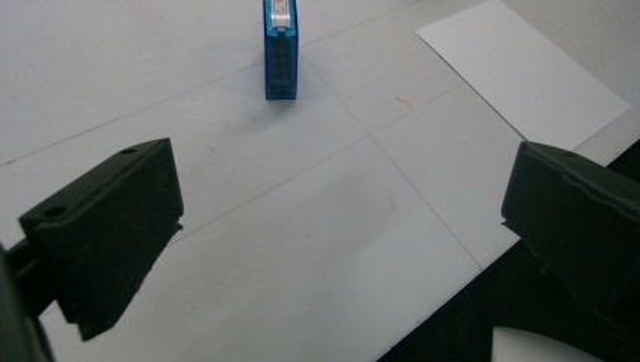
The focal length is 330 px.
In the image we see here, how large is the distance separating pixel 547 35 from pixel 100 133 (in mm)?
362

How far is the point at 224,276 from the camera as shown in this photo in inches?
6.63

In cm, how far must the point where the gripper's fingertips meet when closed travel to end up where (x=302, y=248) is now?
8.4

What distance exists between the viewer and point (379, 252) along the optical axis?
18.4 cm

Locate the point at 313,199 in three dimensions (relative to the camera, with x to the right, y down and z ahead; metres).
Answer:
(-0.004, 0.011, 0.194)

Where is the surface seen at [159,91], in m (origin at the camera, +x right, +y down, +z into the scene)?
(-0.107, -0.060, 0.217)

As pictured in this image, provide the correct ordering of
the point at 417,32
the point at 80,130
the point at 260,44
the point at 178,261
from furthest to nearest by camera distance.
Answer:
the point at 417,32, the point at 260,44, the point at 80,130, the point at 178,261

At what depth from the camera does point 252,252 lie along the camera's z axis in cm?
17.6

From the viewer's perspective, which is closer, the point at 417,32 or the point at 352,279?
the point at 352,279

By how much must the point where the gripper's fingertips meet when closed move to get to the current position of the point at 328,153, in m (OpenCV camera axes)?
(0.001, -0.013, 0.102)

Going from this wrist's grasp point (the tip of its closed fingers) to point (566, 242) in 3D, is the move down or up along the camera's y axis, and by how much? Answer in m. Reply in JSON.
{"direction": "down", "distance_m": 0.018}

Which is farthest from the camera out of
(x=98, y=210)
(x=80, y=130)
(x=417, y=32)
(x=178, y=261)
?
(x=417, y=32)

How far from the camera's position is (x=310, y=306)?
16.7 centimetres

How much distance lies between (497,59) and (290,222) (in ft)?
0.72

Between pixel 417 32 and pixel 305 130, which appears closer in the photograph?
pixel 305 130

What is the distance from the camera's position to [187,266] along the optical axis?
0.17 meters

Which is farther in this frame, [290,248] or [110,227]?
[290,248]

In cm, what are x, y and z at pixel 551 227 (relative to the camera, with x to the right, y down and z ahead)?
(5.3, 1.0, 7.4)

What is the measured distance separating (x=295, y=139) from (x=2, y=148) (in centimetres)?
16.7

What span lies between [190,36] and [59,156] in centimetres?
12.0

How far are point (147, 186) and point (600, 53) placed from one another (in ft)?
1.22

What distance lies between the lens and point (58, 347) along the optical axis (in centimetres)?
14.7

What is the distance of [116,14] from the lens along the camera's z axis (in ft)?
0.80

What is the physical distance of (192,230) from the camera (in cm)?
17.7

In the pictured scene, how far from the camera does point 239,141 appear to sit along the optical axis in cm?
20.6

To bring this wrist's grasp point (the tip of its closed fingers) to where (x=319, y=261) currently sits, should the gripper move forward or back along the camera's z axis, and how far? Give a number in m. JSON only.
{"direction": "forward", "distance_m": 0.070}

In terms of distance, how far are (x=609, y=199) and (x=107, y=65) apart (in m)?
0.27
